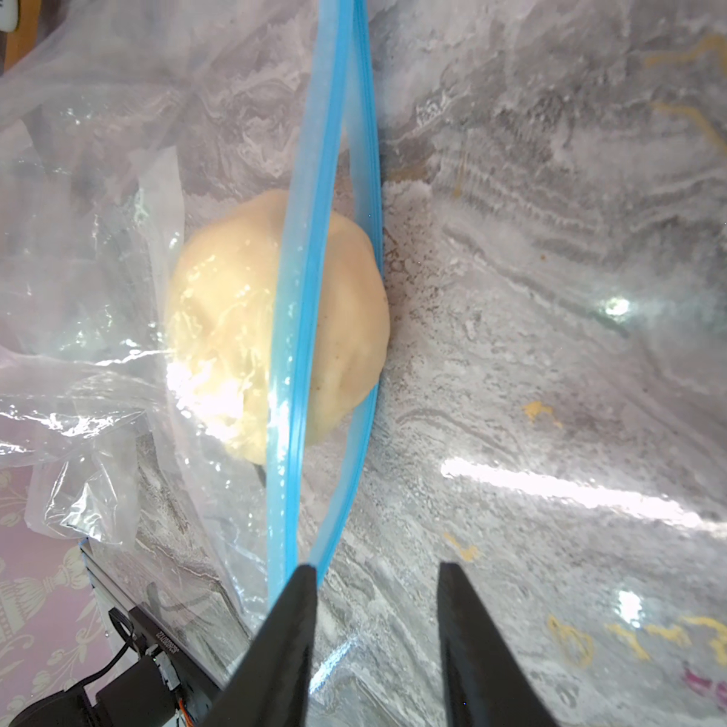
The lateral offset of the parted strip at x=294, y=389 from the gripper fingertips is 2.2 cm left.
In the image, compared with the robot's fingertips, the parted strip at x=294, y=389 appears higher.
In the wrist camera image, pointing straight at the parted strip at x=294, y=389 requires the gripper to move up.
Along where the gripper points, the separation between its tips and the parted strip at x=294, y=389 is 3.2 cm.
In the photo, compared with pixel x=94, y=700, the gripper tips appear higher.
